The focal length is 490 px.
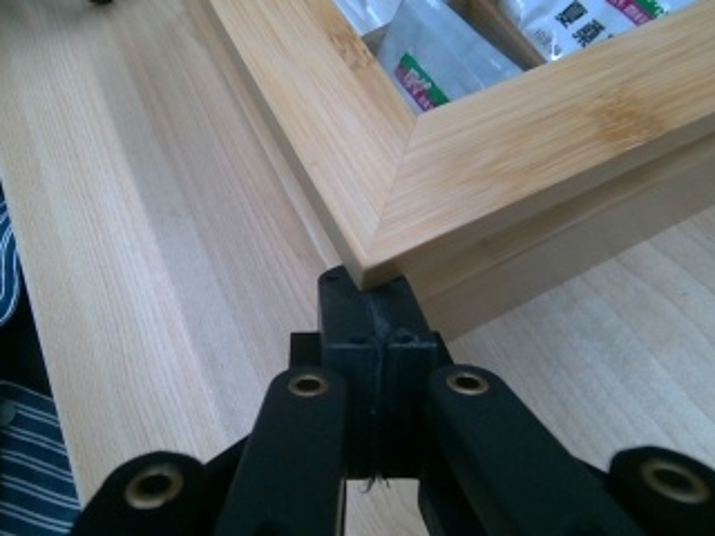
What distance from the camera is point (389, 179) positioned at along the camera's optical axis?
11.4cm

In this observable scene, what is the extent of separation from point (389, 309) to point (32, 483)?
0.200 meters

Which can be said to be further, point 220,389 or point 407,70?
point 220,389

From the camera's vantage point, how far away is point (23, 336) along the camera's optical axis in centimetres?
21.9

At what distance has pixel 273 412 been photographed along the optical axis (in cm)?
6.3

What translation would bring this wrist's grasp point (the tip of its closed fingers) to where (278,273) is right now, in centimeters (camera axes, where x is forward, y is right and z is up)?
(9.0, -3.3, 0.4)

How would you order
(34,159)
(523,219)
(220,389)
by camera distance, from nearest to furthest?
(523,219) → (220,389) → (34,159)

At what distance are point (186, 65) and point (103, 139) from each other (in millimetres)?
57

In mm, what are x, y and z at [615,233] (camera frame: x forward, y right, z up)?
(169, 86, 12)

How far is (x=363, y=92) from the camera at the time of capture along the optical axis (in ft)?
0.380

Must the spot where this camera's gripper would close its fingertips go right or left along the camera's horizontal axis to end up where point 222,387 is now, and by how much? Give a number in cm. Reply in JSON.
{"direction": "left", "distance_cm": 5.3}

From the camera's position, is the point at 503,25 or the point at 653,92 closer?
the point at 653,92

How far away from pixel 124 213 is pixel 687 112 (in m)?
0.212

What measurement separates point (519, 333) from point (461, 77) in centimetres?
9.8

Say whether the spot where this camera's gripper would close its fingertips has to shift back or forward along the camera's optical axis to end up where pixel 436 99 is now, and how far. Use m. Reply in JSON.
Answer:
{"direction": "forward", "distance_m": 0.029}

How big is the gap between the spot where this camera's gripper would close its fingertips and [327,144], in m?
0.038

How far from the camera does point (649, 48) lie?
0.123m

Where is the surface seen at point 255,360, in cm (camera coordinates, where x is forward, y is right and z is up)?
(19.1, -4.1, -3.7)

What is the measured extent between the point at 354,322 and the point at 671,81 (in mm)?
97

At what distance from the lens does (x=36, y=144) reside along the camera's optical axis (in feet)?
0.782

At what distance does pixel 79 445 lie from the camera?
7.25 inches

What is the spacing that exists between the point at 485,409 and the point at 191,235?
0.577 ft

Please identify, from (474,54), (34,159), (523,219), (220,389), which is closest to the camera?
(523,219)

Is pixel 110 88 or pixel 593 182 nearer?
pixel 593 182

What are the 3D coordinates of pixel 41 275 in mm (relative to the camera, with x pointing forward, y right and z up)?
(212, -145, -4)

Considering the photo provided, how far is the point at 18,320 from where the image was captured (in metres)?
0.222

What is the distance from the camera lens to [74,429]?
0.186 m
